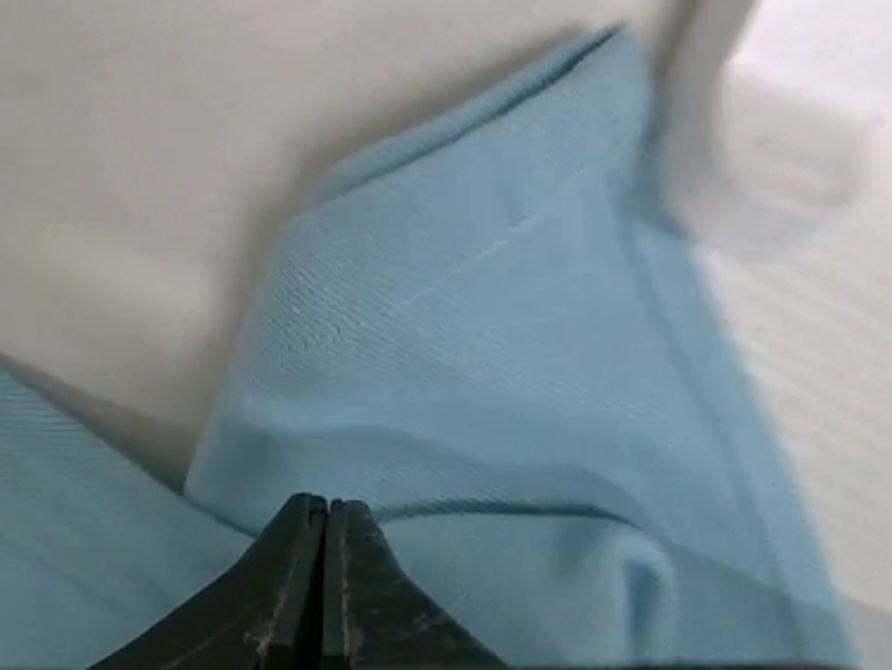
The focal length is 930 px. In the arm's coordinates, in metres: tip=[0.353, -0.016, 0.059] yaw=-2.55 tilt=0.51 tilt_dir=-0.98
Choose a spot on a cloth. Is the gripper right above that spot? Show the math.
Cloth: at (484, 352)
Where the gripper would land: (332, 437)
Error right in the picture ≈ 0.029 m
Error up in the picture ≈ 0.016 m
Picture right, in the arm's axes = (cos(yaw), sin(yaw)) = (cos(-2.55), sin(-2.55)) = (-0.830, -0.558)
Picture up, in the arm's axes = (-sin(yaw), cos(yaw)) = (0.558, -0.830)
Move = error right × picture right + error up × picture up = 0.029 × (-0.830, -0.558) + 0.016 × (0.558, -0.830) = (-0.015, -0.029) m
New position = tip + move = (0.353, -0.016) + (-0.015, -0.029) = (0.338, -0.045) m
Length of the move = √((-0.015)² + (-0.029)²) = 0.033 m
Lined up (within 0.02 m)? 0.033 ≥ 0.02, so no
